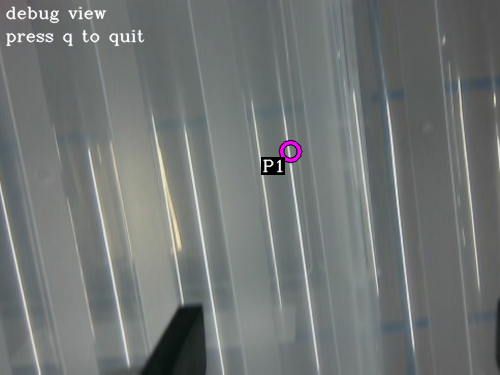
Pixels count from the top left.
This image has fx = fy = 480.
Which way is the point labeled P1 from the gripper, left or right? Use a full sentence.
With respect to the fingers, the point labeled P1 is located on the left.

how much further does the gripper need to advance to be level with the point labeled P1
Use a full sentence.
Depth-wise, along the approach, the point labeled P1 lies in front of the fingers by 25.2 cm.

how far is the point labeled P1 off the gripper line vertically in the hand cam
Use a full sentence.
The up/down move of the end effector in its own frame that lines it up with the point labeled P1 is 2.0 cm up.

